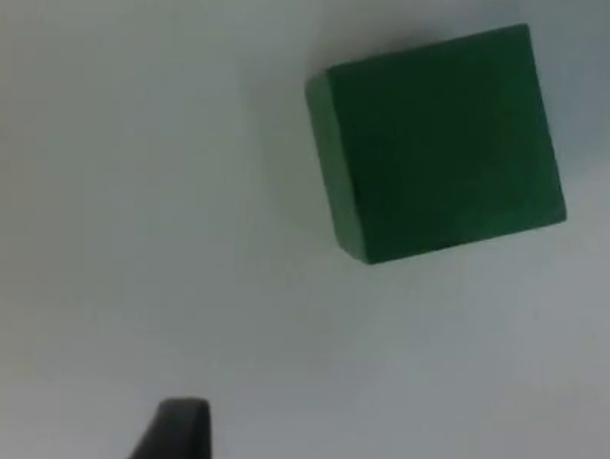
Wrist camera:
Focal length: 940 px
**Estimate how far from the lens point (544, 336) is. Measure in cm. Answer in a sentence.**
The estimated depth of point (544, 336) from the camera is 28.4 centimeters.

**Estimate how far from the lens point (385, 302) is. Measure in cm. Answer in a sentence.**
The estimated depth of point (385, 302) from the camera is 27.9 centimeters.

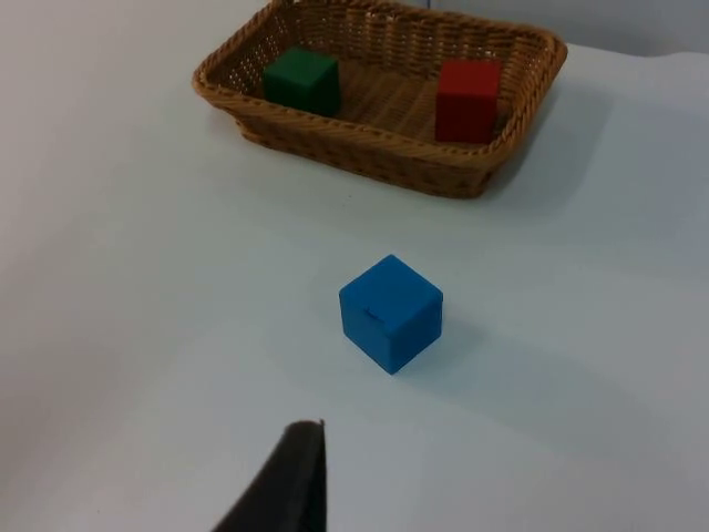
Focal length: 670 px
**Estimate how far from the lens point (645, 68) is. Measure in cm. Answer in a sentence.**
The estimated depth of point (645, 68) from the camera is 66.8 centimeters.

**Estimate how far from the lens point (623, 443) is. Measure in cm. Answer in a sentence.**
The estimated depth of point (623, 443) from the camera is 41.4 centimeters.

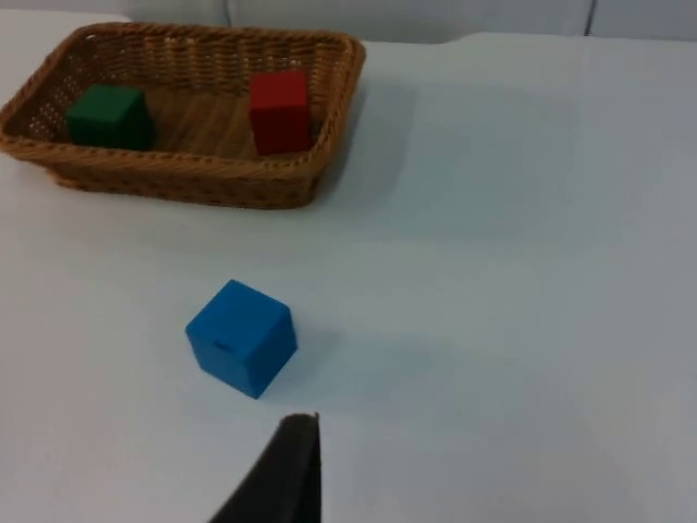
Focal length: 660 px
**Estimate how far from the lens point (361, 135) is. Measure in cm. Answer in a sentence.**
The estimated depth of point (361, 135) from the camera is 61.9 centimeters.

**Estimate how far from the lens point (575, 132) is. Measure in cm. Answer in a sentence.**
The estimated depth of point (575, 132) from the camera is 60.2 centimeters.

